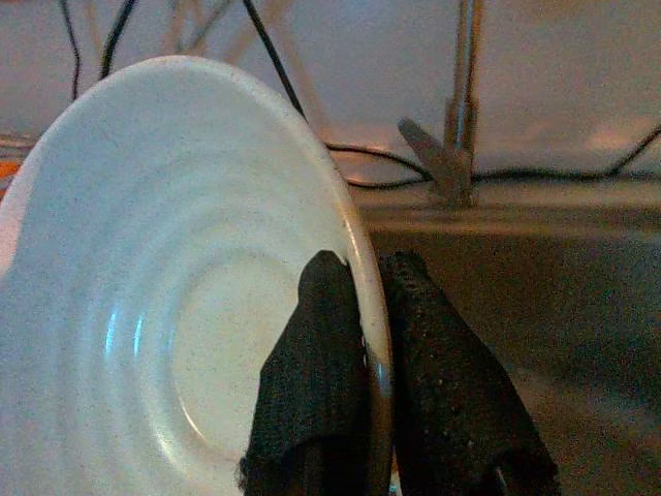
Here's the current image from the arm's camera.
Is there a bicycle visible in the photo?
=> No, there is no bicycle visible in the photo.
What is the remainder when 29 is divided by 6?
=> The remainder is 5.
Does the point at (439, 169) fall at a range of less than 100 millimeters from the camera? Write 1 for yes and 0 for no.
=> 0
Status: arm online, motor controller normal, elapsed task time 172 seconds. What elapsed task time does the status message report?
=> The reported elapsed task time is 172 seconds.
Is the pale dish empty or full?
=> The pale dish appears to be empty.
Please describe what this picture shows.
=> Two dark gripper fingers hold the rim of a pale, ridged bowl beside a metal sink, with dark cables running along the wall behind.
Need depth of the tap @ (460, 124) from the camera. (in mm)
=> Roughly 353 millimeters.
